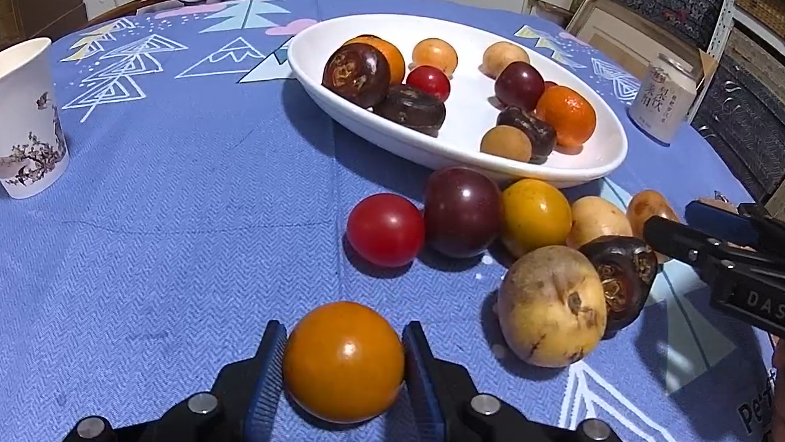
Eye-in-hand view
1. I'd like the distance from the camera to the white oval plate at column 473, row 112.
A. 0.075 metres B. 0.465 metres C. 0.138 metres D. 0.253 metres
D
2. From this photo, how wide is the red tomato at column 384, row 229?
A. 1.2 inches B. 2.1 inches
A
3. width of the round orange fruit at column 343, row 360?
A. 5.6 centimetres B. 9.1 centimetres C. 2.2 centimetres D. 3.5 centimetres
D
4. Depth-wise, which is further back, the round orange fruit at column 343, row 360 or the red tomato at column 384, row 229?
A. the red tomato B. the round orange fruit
A
